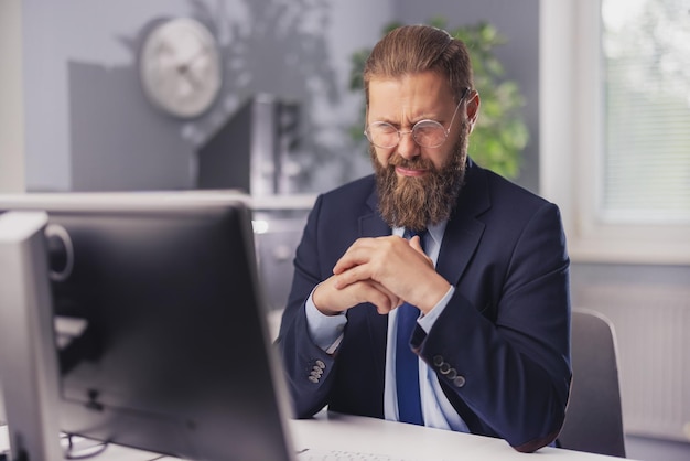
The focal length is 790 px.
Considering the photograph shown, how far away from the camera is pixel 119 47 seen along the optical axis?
3016 mm

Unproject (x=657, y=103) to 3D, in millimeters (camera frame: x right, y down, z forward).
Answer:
(1408, -574, 3551)

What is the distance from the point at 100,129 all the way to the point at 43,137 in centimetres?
26

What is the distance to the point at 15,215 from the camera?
0.97 meters

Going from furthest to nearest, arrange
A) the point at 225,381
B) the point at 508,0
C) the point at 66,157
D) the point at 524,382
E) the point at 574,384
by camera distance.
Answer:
the point at 508,0 > the point at 66,157 > the point at 574,384 > the point at 524,382 > the point at 225,381

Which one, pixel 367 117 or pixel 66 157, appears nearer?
pixel 367 117

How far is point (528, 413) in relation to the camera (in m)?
1.28

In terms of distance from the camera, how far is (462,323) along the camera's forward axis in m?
1.29

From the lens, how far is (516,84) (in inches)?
150

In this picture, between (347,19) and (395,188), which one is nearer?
(395,188)

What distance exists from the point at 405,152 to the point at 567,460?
2.00ft

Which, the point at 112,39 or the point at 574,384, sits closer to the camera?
the point at 574,384

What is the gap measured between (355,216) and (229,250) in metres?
0.84

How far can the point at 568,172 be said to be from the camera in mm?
3756

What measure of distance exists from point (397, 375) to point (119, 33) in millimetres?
2060

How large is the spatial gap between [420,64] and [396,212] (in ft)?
0.95

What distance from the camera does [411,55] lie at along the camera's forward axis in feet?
4.82

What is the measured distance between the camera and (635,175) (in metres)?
3.65

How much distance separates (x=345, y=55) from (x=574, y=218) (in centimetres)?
142

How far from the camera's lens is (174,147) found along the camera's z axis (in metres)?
3.24

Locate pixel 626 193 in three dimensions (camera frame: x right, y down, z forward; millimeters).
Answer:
(1315, -172, 3680)

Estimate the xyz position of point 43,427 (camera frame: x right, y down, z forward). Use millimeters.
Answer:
(-372, 243, 973)

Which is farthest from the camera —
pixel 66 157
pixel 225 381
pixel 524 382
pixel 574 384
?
pixel 66 157
